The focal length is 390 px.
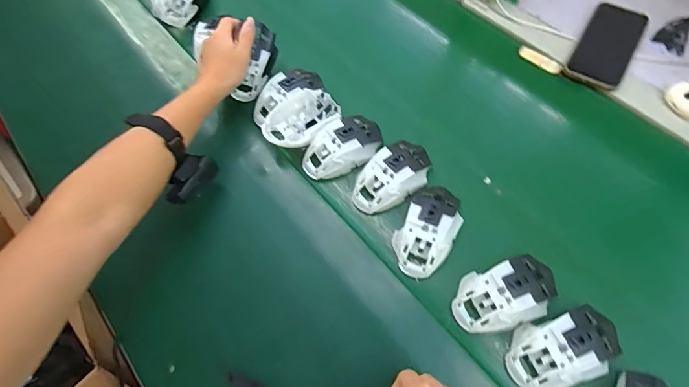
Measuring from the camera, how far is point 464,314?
1.412ft

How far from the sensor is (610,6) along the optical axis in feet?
2.017

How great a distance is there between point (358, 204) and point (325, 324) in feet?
0.501

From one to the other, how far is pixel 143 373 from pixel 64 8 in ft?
2.357

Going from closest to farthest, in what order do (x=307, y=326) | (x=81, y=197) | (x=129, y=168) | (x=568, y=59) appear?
(x=81, y=197)
(x=129, y=168)
(x=307, y=326)
(x=568, y=59)

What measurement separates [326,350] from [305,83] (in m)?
0.371

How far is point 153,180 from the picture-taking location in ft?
1.416

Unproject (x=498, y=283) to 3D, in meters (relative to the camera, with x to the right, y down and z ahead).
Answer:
(0.166, 0.096, 0.422)

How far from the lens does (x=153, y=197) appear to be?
435mm

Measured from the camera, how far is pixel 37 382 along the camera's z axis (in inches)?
27.78

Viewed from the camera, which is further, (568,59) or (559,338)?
(568,59)

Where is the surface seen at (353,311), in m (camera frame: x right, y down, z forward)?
(0.011, 0.137, 0.455)

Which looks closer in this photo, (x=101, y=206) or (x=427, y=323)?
(x=101, y=206)

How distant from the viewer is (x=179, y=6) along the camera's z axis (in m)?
0.661

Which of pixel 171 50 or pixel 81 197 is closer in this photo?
pixel 81 197

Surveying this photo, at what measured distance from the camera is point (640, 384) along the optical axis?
38.7 centimetres

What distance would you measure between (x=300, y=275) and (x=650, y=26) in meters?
0.641

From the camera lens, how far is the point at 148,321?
0.472 m

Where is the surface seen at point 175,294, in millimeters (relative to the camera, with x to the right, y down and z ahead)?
(-207, 124, 483)

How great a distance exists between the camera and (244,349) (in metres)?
0.450

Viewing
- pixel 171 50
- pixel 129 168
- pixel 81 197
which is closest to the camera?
pixel 81 197

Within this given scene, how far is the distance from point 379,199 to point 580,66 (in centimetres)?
35.9
